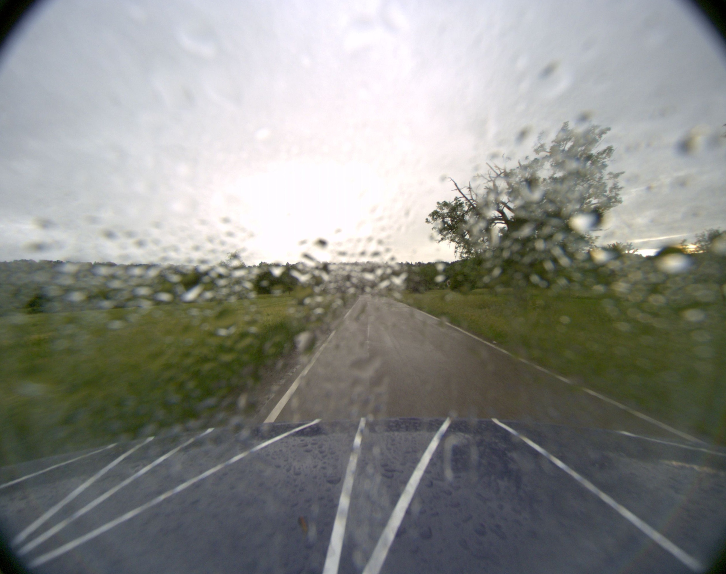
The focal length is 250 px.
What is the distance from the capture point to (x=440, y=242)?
17.6 m

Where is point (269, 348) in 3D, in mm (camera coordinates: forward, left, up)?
(6232, 2316, -1432)

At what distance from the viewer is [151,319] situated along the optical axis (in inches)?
538

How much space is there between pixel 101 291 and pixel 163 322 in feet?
140

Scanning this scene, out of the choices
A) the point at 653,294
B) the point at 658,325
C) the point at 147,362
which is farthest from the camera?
the point at 653,294

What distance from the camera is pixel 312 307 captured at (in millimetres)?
13628

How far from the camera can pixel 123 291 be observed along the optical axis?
46.3m

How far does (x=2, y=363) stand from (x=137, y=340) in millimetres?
2513

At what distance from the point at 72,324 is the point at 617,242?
307 ft

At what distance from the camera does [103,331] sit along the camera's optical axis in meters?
9.29

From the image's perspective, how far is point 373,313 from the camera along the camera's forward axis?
48.6 feet

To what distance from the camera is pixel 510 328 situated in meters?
7.07

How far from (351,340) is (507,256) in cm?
1058

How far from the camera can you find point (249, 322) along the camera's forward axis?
895 cm

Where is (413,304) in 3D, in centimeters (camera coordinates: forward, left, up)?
(2070, -399, -118)

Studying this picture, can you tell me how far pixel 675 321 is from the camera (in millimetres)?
8892

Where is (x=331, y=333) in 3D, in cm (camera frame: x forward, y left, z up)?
(997, 128, -171)

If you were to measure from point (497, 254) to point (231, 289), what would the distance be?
5075cm

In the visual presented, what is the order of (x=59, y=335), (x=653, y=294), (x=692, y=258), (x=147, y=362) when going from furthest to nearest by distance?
1. (x=653, y=294)
2. (x=692, y=258)
3. (x=59, y=335)
4. (x=147, y=362)

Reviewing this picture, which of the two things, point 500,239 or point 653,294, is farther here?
point 653,294

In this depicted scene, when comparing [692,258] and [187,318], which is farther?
[692,258]

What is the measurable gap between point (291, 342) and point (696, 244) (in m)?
22.3

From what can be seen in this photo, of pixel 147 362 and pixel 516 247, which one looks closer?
pixel 147 362
